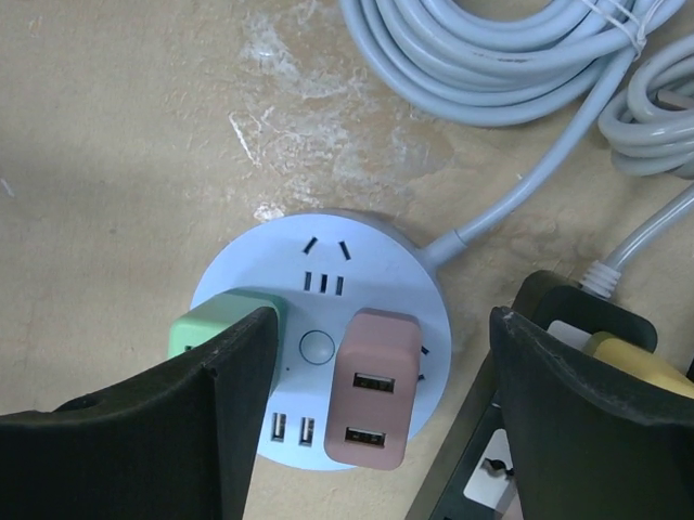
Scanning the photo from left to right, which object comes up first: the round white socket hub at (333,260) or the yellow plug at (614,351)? the round white socket hub
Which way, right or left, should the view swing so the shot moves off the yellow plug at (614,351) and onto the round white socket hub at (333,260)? left
